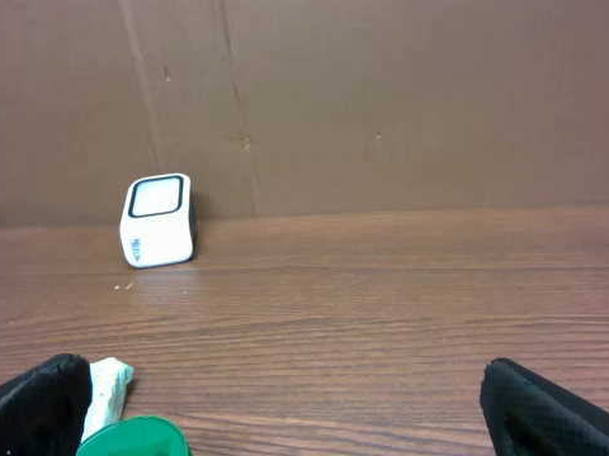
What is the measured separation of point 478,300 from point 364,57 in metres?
0.333

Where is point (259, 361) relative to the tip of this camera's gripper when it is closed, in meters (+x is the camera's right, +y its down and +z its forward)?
(-0.036, 0.083, 0.265)

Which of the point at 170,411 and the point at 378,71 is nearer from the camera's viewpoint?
the point at 170,411

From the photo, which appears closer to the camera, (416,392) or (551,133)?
(416,392)

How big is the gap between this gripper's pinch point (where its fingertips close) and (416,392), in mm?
255

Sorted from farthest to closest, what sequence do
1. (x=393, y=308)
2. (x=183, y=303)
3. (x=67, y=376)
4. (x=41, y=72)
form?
1. (x=41, y=72)
2. (x=183, y=303)
3. (x=393, y=308)
4. (x=67, y=376)

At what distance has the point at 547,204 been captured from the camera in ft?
1.939

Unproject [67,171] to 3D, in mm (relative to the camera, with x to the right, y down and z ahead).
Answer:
(-400, -95, 674)

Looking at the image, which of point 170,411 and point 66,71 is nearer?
point 170,411

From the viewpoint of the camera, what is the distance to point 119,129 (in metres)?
0.627

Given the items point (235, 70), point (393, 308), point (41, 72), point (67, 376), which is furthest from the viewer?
point (41, 72)

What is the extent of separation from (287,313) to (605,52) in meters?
0.487

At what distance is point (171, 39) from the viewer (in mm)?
556

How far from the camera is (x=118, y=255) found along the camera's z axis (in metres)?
0.576

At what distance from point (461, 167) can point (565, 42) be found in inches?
7.35

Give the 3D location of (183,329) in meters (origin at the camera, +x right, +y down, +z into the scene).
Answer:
(-0.123, 0.103, 0.410)

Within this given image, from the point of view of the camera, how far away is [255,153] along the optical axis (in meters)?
0.614

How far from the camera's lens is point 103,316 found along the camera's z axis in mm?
444

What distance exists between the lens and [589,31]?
49.4 cm

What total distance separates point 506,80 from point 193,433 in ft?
1.741

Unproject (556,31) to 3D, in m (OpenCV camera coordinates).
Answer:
(0.300, -0.235, 0.498)

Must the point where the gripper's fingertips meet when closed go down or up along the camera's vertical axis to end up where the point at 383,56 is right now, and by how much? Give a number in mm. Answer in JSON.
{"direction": "up", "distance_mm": 256}

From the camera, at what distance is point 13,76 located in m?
0.612

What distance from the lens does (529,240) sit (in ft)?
1.668

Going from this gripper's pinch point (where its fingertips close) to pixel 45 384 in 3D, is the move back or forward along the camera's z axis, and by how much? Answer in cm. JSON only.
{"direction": "back", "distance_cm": 1.8}

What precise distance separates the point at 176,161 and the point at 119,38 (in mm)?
188

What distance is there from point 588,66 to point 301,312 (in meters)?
0.458
